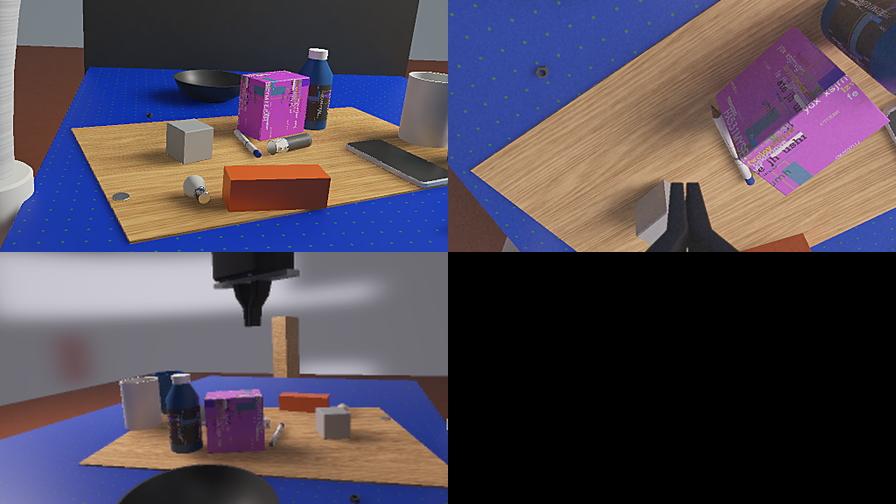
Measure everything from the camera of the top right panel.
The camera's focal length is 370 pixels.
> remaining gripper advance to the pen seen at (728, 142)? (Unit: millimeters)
195 millimeters in the pointing direction.
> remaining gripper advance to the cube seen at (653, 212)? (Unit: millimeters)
168 millimeters in the pointing direction.
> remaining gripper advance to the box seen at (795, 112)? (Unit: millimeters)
114 millimeters in the pointing direction.
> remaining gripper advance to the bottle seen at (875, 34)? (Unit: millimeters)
132 millimeters in the pointing direction.
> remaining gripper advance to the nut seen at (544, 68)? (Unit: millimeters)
190 millimeters in the pointing direction.
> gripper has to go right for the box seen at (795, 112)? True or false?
True.
